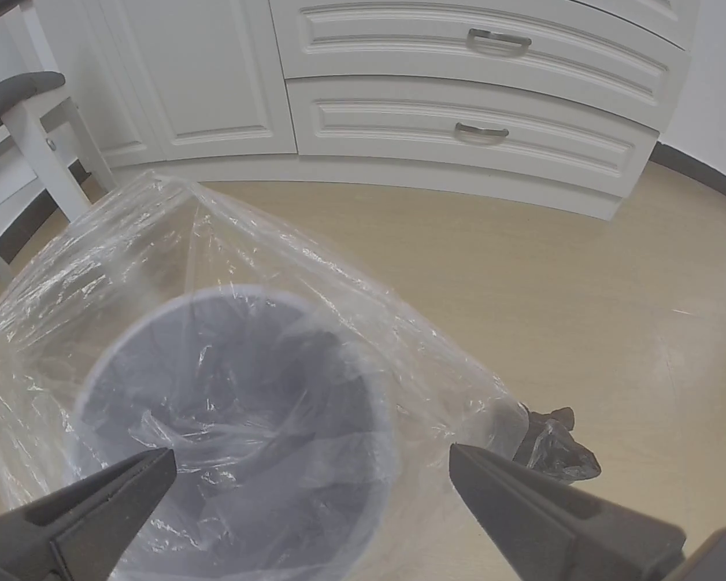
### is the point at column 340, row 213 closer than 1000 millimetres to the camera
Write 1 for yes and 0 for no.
1

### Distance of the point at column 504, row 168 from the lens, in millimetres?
621 millimetres

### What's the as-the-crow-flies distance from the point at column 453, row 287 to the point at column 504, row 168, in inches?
12.4 inches

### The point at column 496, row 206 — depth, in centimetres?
68.0 centimetres

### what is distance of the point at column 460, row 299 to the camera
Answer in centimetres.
51.6 centimetres

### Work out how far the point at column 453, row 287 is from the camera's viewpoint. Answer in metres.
0.532 metres

